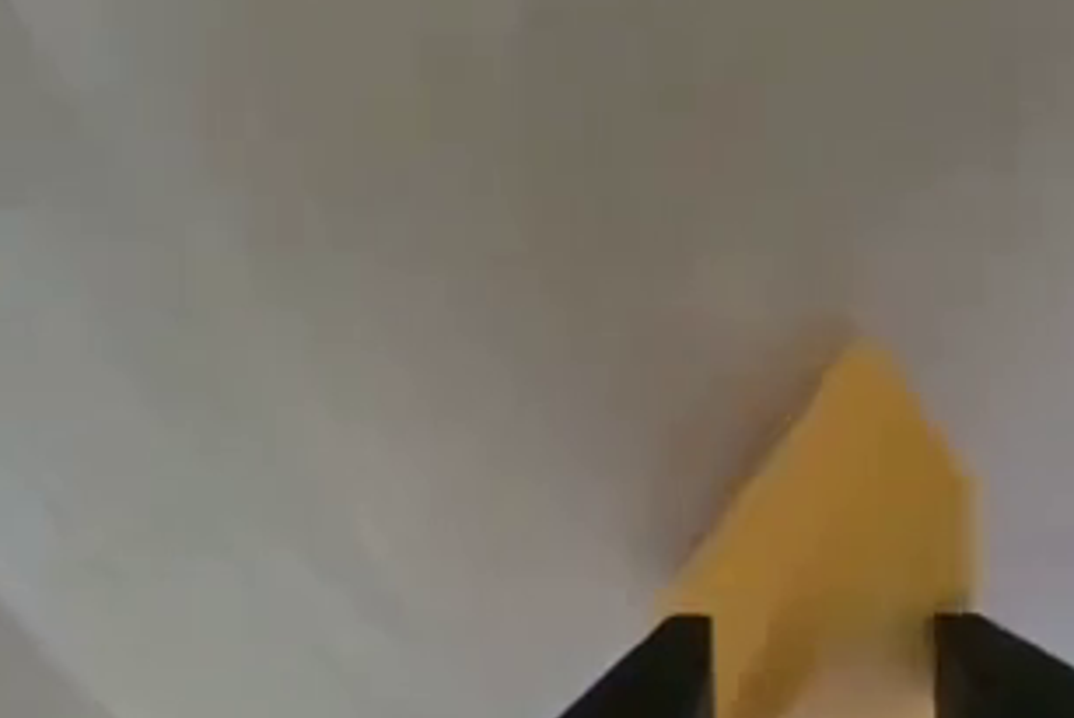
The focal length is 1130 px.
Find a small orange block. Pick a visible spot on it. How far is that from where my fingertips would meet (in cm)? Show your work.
Where the fingertips would meet: pixel (814, 682), depth: about 10.9 cm
Small orange block: pixel (841, 579), depth: about 13.1 cm
Forward = object depth - fingertip depth = 13.1 - 10.9 = 2.2 cm
Right of the fingertips: about 0.5 cm
Down from the fingertips: about -0.8 cm
Straight-line distance = sqrt(forward^2 + right^2 + down^2) = sqrt(2.2^2 + 0.5^2 + (-0.8)^2) = 2.4 cm
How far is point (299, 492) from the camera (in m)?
0.13
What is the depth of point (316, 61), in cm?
10.1
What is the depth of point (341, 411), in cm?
12.1
